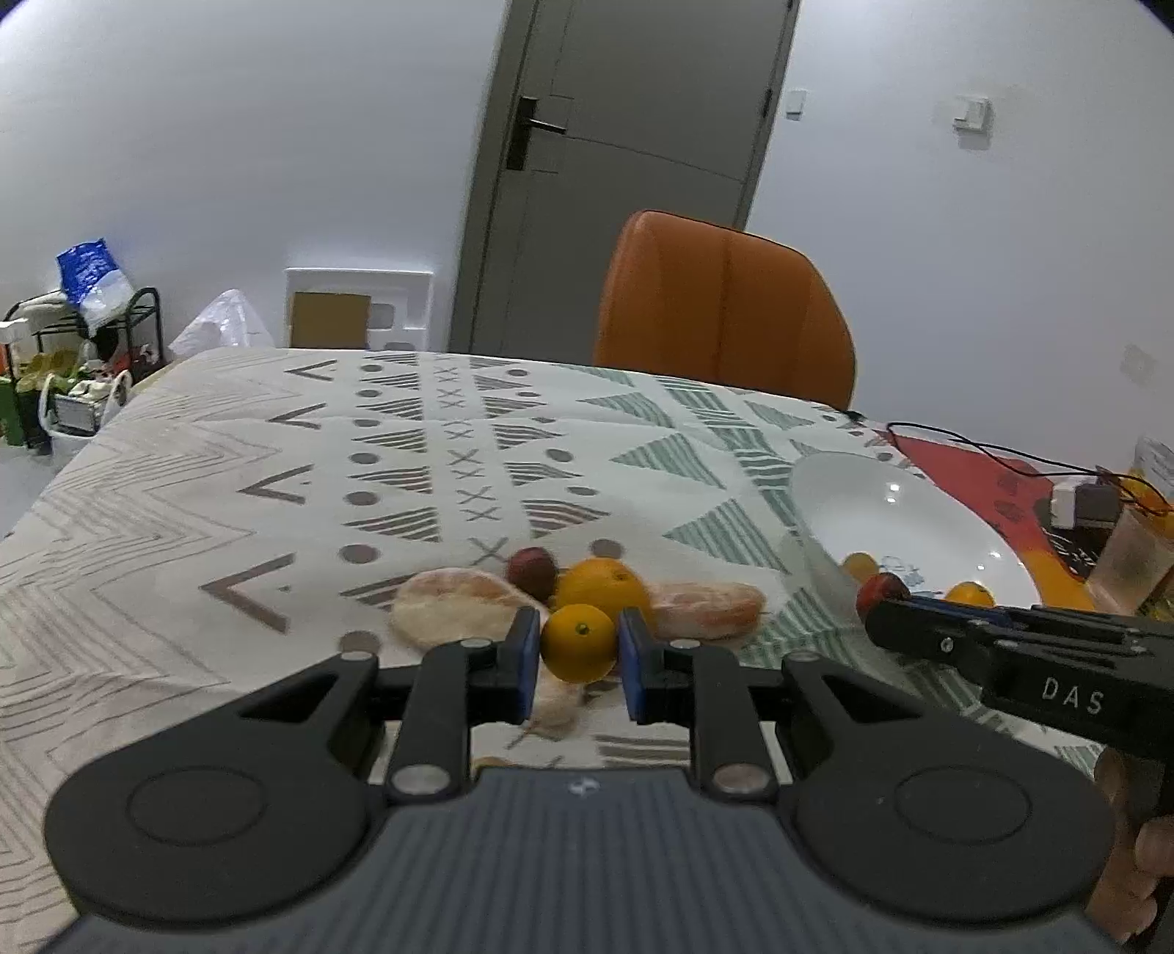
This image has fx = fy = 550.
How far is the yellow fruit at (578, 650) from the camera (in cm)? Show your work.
True size ≈ 2.0 cm
Opposite edges: (578, 604), (578, 682)
Size in the image = 682 - 604 = 78 px
Distance from the camera = focal length · true size / size in the image = 550 · 2.0 / 78 = 14.1 cm
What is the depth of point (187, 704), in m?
0.154
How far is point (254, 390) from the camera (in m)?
0.360
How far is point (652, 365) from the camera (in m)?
0.715
